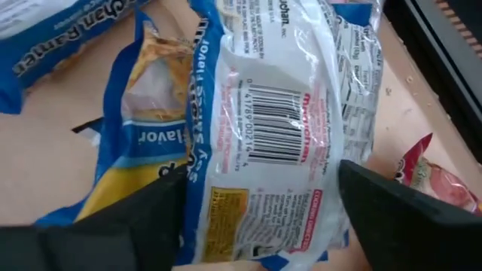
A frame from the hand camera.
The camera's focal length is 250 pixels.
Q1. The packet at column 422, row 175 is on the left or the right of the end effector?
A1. Right.

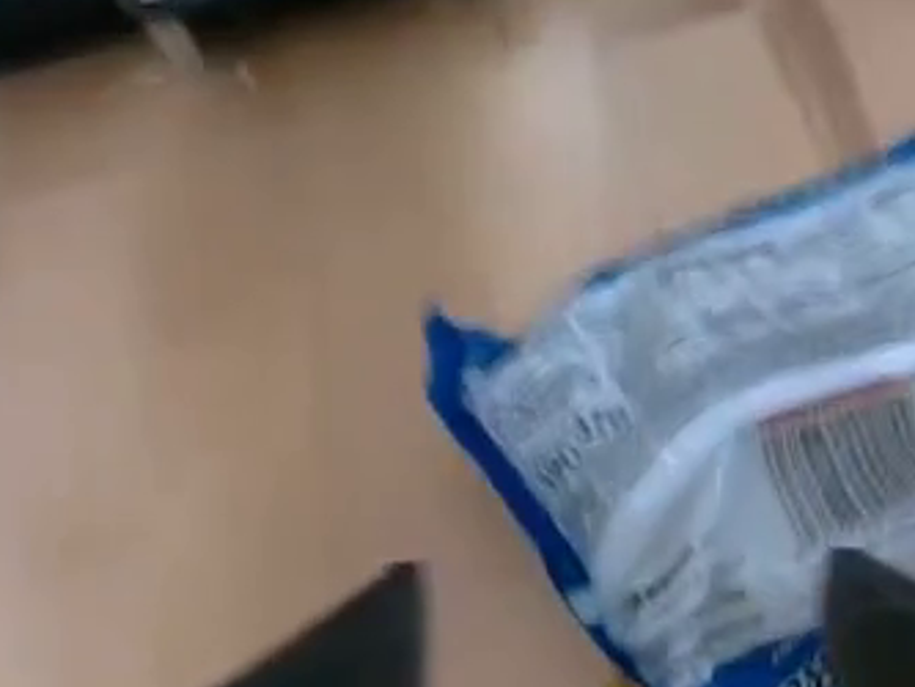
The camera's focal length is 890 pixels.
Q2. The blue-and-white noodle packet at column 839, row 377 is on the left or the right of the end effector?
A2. Right.

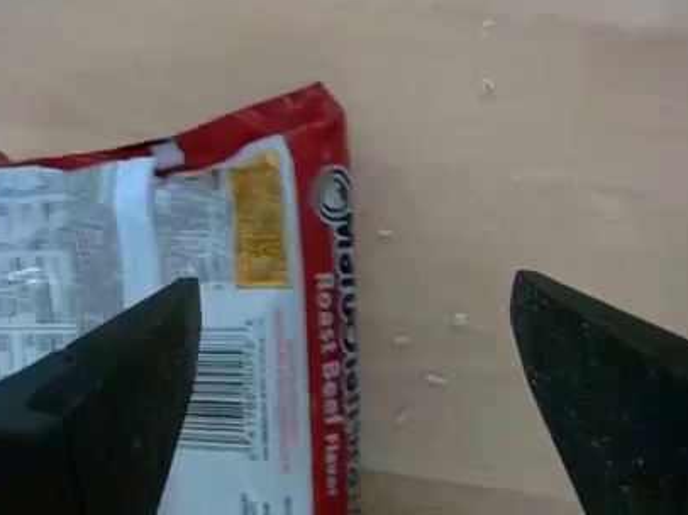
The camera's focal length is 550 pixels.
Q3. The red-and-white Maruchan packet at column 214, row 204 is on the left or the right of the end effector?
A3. Left.

